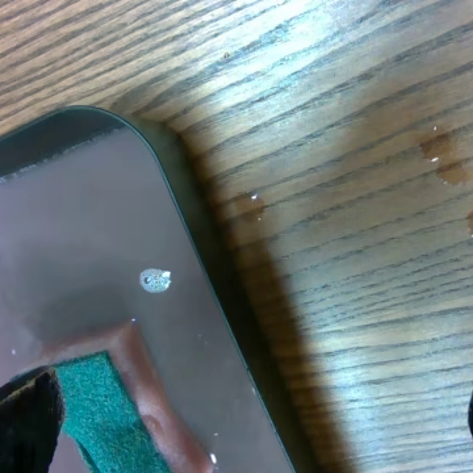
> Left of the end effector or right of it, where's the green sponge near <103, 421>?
Left.
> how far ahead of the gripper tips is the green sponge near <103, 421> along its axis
7.5 centimetres.
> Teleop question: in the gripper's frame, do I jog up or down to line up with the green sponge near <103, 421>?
Down.
